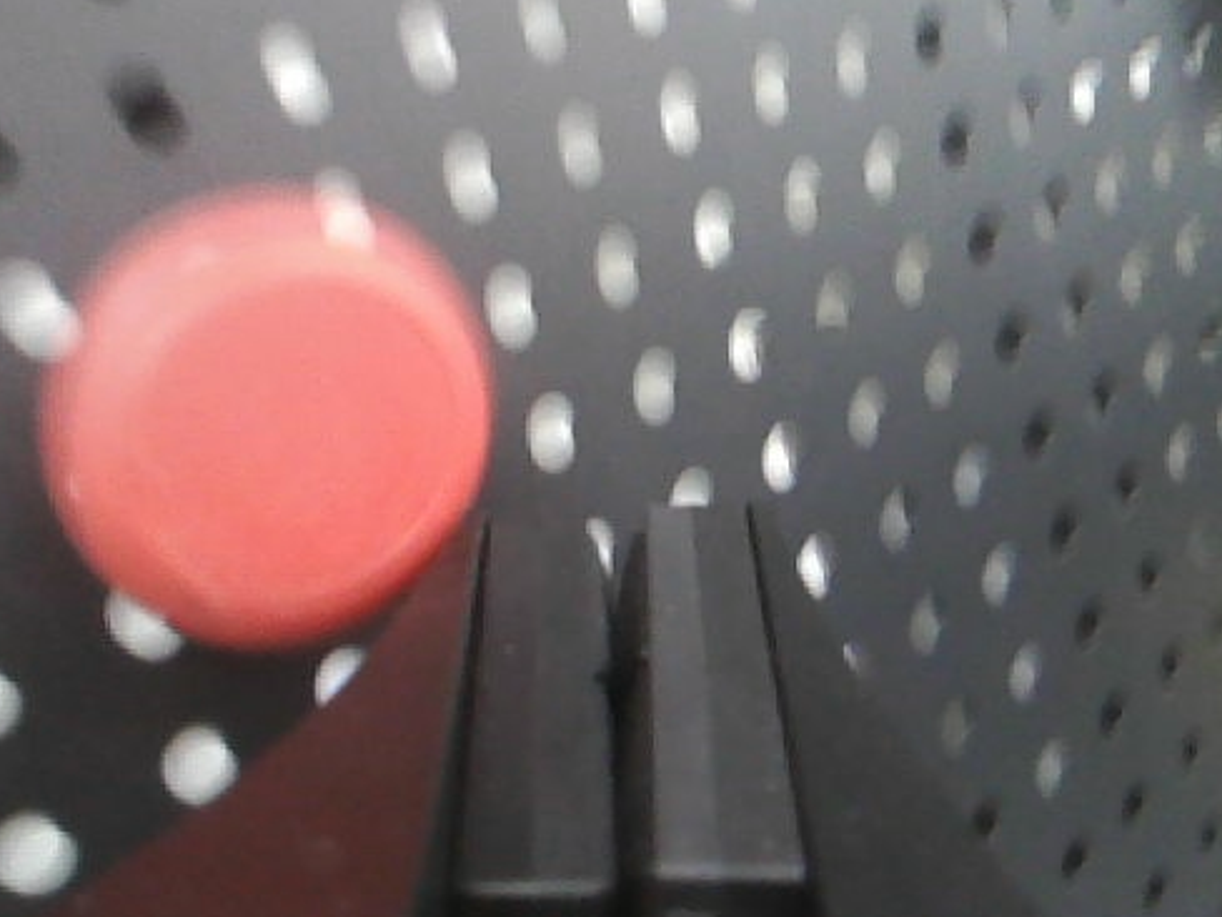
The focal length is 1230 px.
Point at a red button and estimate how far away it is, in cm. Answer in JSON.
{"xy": [266, 414], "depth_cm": 11.5}
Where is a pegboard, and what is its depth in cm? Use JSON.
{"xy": [850, 144], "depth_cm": 17.8}
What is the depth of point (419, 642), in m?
0.087
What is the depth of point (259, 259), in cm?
11.6
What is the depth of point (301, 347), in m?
0.116
